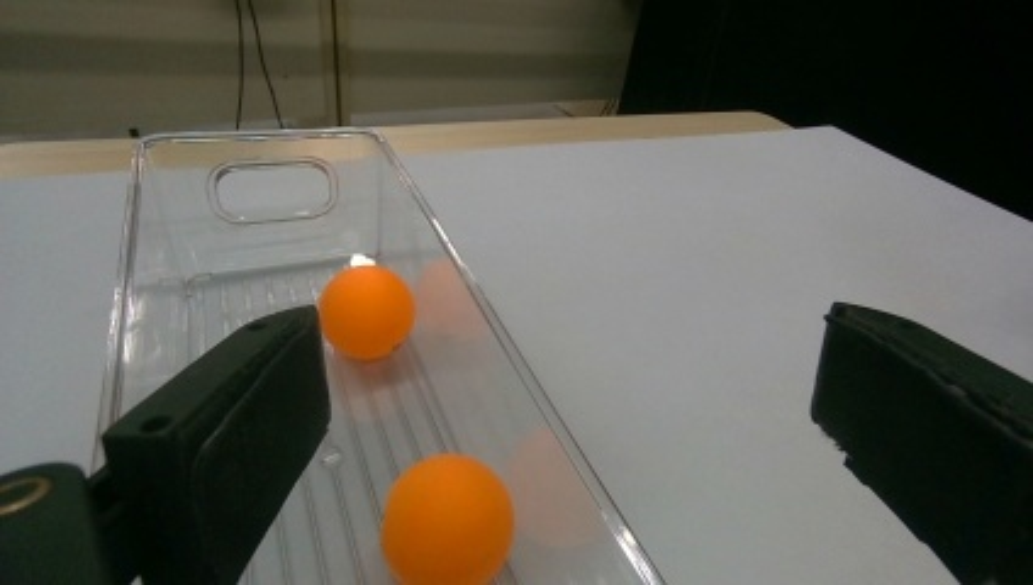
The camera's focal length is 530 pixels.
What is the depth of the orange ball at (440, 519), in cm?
15.2
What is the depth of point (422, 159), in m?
0.39
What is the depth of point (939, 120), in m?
0.89
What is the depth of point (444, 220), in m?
0.33
